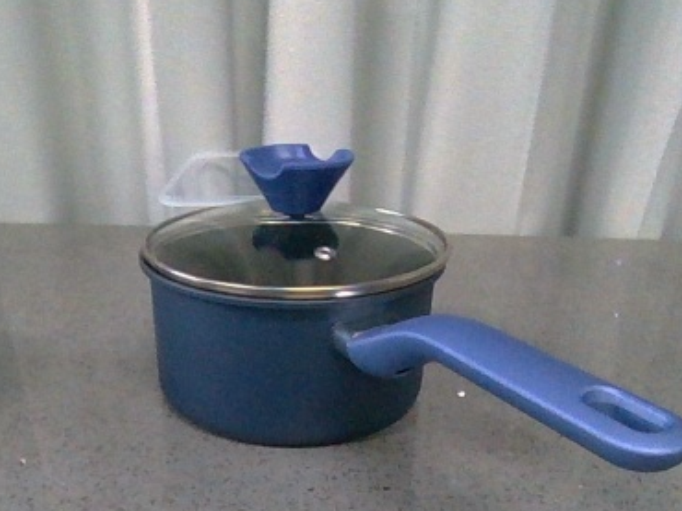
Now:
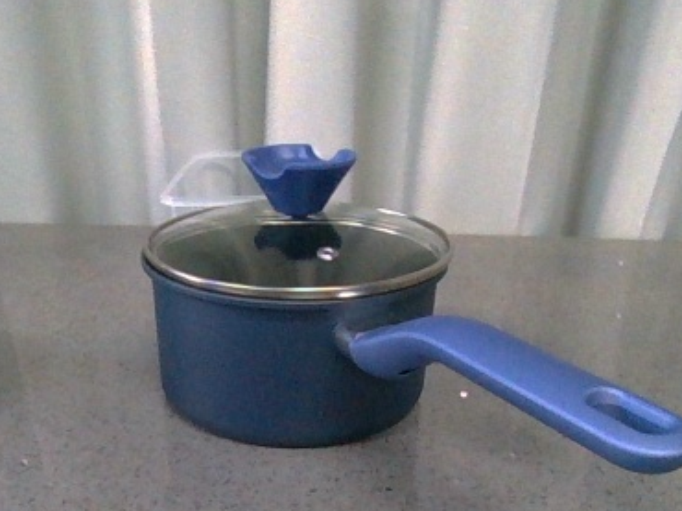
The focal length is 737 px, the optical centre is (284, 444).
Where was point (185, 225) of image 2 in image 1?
[183, 225]
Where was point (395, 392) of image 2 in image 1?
[392, 391]
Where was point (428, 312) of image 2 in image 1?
[425, 311]
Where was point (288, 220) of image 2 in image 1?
[286, 220]
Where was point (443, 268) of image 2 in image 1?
[440, 267]
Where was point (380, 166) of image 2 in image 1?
[378, 167]
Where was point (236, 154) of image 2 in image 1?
[234, 154]
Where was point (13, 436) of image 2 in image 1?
[12, 435]
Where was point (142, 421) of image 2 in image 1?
[141, 421]
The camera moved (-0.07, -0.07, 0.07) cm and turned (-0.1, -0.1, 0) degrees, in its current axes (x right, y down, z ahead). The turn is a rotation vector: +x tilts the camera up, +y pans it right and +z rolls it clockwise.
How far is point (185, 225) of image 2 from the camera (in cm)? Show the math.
Same point in image 1: (183, 225)
Lens distortion: small
Without the rotation = (183, 225) rotated by (0.1, 0.1, 0) degrees = (184, 224)
Parallax in x = 184 - 185 = -1 px, too small to triangulate
Estimated depth ≈ 42.8 cm
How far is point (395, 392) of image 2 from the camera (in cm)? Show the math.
Same point in image 1: (392, 391)
Lens distortion: small
Without the rotation = (392, 391) rotated by (0.1, 0.1, 0) degrees = (393, 390)
Parallax in x = 393 - 395 = -2 px, too small to triangulate
Estimated depth ≈ 39.3 cm
